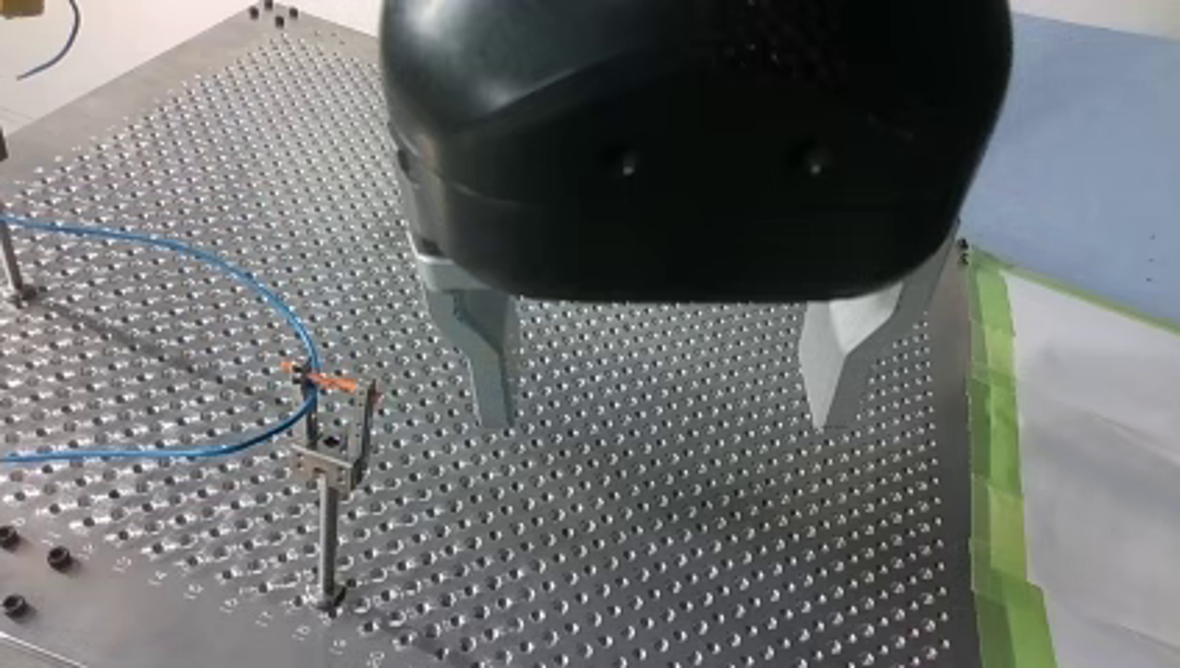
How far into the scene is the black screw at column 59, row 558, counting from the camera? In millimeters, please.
430 mm.
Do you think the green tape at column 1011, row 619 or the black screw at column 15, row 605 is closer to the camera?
The black screw.
